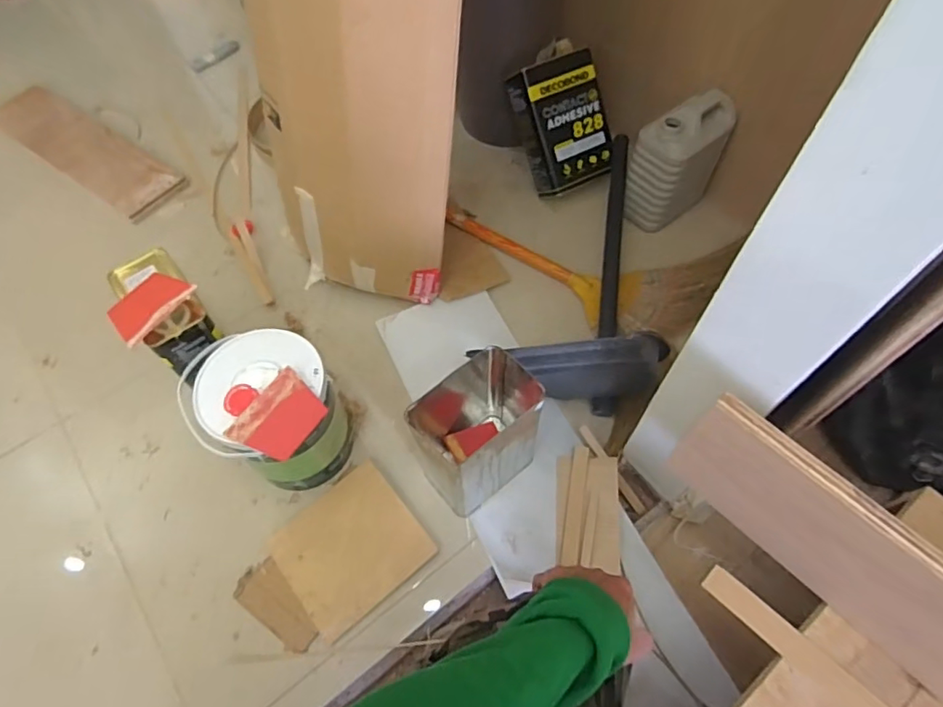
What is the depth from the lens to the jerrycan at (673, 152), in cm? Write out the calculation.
Edges: (711, 89), (645, 232)
Physical span parallel to the image plane: about 30.3 cm
Span in the image = sqrt((711 - 645)^2 + (232 - 89)^2) = 157 px
Focal length: about 560 px
Depth = focal length * physical span / span in the image = 560 * 30.3 / 157 = 108.1 cm
